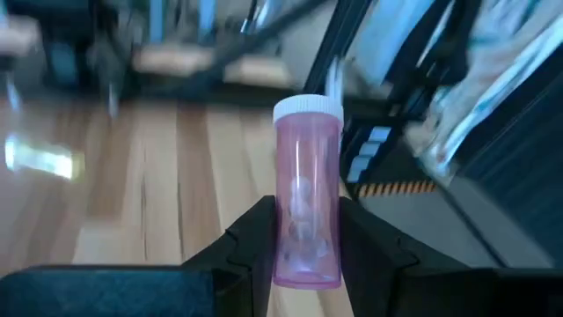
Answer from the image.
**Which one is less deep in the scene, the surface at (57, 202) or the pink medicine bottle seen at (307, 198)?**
pink medicine bottle seen at (307, 198)

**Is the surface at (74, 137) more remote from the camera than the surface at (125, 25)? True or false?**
False

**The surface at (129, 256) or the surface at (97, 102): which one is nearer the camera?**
surface at (129, 256)

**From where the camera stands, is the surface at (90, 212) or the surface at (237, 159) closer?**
surface at (90, 212)

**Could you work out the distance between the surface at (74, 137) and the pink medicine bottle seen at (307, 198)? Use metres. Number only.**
0.353

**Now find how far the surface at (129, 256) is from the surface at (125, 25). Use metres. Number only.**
0.331

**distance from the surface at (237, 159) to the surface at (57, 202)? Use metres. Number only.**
0.199

